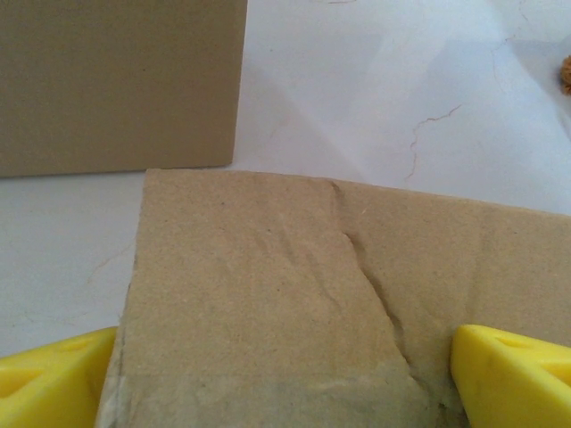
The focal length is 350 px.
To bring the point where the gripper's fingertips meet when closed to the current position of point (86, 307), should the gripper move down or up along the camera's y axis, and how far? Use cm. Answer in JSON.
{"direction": "down", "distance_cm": 2.1}

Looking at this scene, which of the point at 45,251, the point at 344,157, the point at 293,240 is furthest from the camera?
the point at 344,157

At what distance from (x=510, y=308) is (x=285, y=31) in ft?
1.07

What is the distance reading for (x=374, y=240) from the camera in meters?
0.10

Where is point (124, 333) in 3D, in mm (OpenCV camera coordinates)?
(-36, 27, 77)

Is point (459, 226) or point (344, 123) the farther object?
point (344, 123)

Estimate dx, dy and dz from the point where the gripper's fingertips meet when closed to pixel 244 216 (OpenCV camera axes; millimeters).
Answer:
(-13, -34, 5)

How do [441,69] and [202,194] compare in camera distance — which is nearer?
[202,194]

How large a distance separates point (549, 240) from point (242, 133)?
0.722 ft

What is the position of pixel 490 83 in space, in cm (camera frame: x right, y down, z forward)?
(21.9, -13.9, 37.2)

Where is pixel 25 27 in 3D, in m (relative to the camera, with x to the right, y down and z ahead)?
(-0.107, -0.076, 0.142)

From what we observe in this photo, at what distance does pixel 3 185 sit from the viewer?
22.7 centimetres

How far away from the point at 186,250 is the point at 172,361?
27 mm

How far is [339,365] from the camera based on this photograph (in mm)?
82

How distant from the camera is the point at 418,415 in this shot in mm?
84

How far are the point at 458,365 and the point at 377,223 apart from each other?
0.04m

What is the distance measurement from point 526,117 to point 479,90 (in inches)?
2.19

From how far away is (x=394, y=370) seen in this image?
86mm

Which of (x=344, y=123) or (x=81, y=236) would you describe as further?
(x=344, y=123)

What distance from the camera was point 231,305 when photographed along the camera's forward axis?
0.278ft

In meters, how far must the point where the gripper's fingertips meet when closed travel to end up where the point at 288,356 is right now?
0.01

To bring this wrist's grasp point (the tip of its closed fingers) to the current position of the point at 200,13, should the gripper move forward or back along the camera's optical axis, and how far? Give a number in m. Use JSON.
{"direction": "forward", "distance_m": 0.059}

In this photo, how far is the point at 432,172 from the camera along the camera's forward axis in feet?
0.99

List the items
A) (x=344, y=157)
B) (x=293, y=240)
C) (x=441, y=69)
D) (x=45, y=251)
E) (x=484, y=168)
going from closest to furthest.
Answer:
(x=293, y=240) < (x=45, y=251) < (x=344, y=157) < (x=484, y=168) < (x=441, y=69)

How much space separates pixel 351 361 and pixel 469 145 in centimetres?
30.5

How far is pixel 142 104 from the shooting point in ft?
0.63

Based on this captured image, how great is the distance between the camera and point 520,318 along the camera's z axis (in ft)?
0.32
